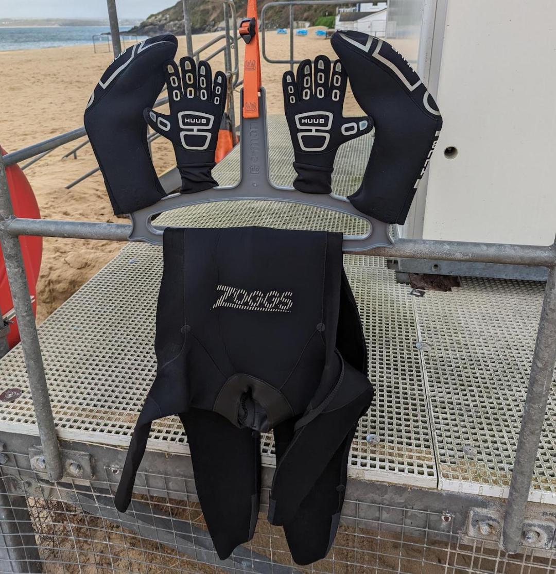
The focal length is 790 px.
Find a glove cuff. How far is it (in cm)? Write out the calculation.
Location: (312, 178)
Endpoints: (297, 174), (331, 184)
Span in pixels = sqrt((331 - 297)^2 + (184 - 174)^2) = 35 px
Actual span: about 6.4 cm
Distance from the camera = focal length * actual span / span in pixels = 790 * 6.4 / 35 = 144.5 cm
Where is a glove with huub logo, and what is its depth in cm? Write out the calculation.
Location: (318, 121)
Endpoints: (318, 192), (319, 55)
Span in pixels = sqrt((319 - 318)^2 + (192 - 55)^2) = 137 px
Actual span: about 24.0 cm
Distance from the camera = focal length * actual span / span in pixels = 790 * 24.0 / 137 = 138.4 cm
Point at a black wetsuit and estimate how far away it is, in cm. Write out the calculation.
Location: (259, 379)
Endpoints: (245, 227), (298, 562)
Span in pixels = sqrt((298 - 245)^2 + (562 - 227)^2) = 339 px
Actual span: about 68.8 cm
Distance from the camera = focal length * actual span / span in pixels = 790 * 68.8 / 339 = 160.3 cm
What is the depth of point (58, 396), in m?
1.893
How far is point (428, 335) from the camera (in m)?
2.135
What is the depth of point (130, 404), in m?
1.868
